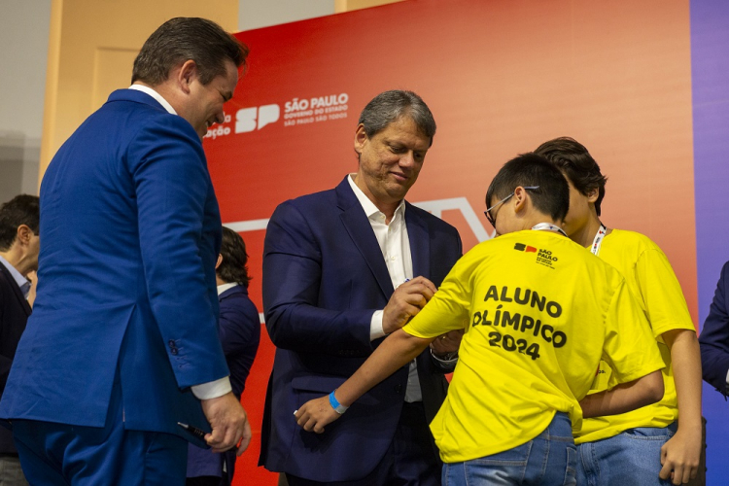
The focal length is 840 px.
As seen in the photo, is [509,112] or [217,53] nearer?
[217,53]

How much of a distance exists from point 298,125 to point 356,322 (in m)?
2.32

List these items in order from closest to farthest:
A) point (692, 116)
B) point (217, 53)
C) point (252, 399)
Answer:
point (217, 53) < point (692, 116) < point (252, 399)

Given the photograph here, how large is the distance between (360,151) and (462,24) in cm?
157

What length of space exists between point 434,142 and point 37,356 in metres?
2.51

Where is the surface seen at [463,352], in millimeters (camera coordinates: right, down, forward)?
(227, 252, 1936)

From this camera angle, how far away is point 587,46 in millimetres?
3586

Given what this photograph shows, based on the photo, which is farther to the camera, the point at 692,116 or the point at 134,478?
the point at 692,116

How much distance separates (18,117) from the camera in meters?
5.49

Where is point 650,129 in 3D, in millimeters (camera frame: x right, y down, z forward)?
(1165, -461, 3424)

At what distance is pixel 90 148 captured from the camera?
5.90 feet

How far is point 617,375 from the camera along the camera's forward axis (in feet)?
6.46

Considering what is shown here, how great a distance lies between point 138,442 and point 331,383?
0.69 m

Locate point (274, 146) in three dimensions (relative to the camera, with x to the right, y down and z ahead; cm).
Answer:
(-46, -50, 434)

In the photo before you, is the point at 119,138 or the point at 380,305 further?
the point at 380,305

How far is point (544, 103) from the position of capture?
3658 millimetres

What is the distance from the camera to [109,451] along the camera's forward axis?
63.6 inches

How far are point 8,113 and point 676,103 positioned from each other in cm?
416

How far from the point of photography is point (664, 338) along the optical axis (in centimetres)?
223

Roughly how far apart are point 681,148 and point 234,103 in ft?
7.57

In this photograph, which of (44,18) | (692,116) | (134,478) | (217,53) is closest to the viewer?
(134,478)

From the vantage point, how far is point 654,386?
1.95m

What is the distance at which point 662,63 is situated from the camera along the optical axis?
3.43m
